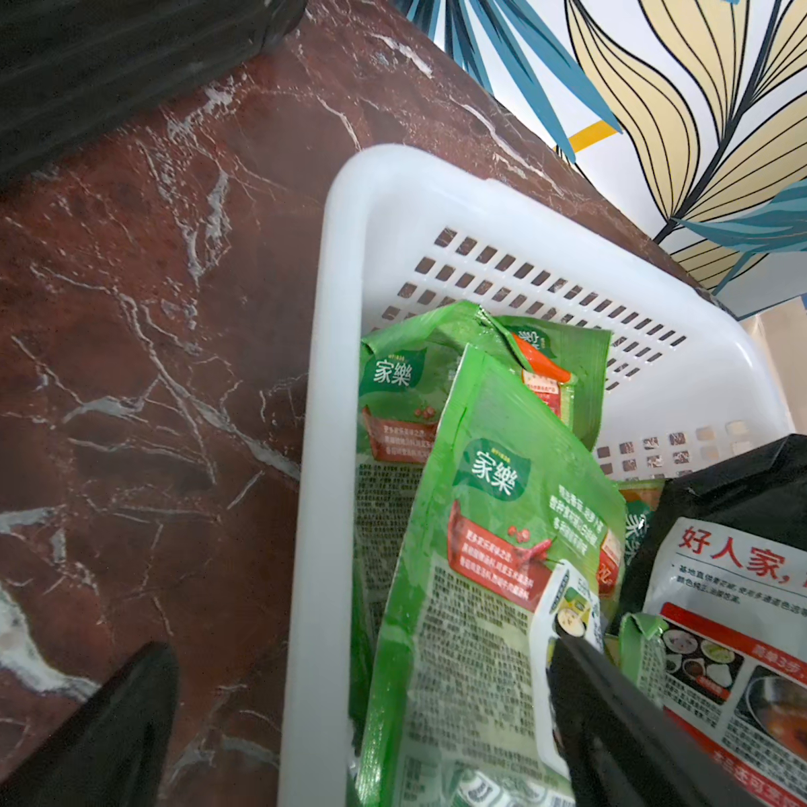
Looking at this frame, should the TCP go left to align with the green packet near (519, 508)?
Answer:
No.
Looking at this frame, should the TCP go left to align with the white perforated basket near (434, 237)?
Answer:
No.
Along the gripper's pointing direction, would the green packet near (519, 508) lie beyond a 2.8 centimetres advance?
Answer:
Yes.
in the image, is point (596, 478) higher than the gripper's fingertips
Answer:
Yes.
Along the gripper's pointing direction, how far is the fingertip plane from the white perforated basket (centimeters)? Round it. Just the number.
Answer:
12
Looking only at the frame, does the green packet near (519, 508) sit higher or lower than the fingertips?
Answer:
Higher.
